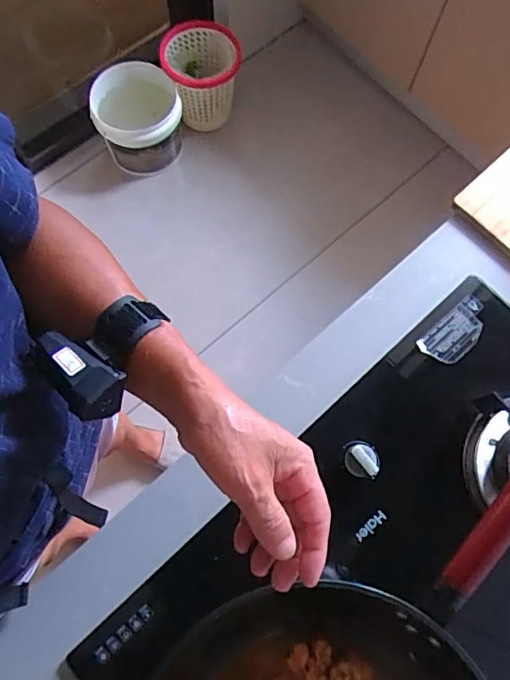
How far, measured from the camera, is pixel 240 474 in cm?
32.8

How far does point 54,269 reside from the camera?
1.253ft

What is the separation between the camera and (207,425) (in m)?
0.339

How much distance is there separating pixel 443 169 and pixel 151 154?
37.35 inches

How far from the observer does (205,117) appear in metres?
1.797

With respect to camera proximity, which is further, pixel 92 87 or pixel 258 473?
pixel 92 87

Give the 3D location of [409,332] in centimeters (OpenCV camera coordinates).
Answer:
(21.6, -1.1, 69.9)

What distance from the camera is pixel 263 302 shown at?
62.35 inches

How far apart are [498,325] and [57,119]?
1581 mm

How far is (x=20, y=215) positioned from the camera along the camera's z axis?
368mm

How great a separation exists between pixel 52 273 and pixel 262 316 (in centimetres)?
119.4

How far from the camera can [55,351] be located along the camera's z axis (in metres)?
0.361

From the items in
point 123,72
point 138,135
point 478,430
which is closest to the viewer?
point 478,430

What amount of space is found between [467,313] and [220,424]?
0.497 meters

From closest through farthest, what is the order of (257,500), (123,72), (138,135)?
(257,500) → (138,135) → (123,72)

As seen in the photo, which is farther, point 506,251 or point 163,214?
point 163,214

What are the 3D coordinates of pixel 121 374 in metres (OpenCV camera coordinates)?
(-0.094, 0.025, 0.355)

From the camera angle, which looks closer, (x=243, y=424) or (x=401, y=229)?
(x=243, y=424)

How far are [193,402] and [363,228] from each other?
1.373 meters

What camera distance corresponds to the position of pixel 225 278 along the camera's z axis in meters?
1.649

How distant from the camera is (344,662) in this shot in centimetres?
49.7

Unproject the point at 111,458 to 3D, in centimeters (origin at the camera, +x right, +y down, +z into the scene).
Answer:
(-36.9, 30.6, 129.0)

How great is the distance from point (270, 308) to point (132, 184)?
0.692 m
